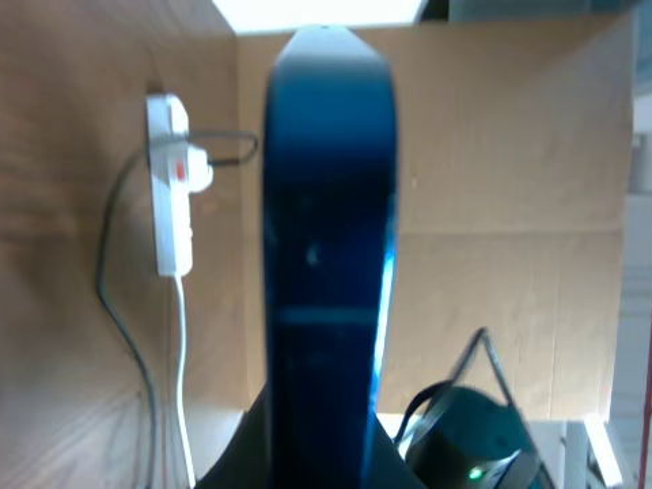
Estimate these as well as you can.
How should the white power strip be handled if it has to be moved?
Hold it by its plastic body and avoid pulling on the cords.
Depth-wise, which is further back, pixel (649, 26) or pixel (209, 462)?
pixel (649, 26)
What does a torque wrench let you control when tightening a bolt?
The amount of torque applied
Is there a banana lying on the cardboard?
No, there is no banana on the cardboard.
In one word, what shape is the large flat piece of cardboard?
Rectangular
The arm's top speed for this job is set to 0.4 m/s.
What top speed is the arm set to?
0.4 m/s
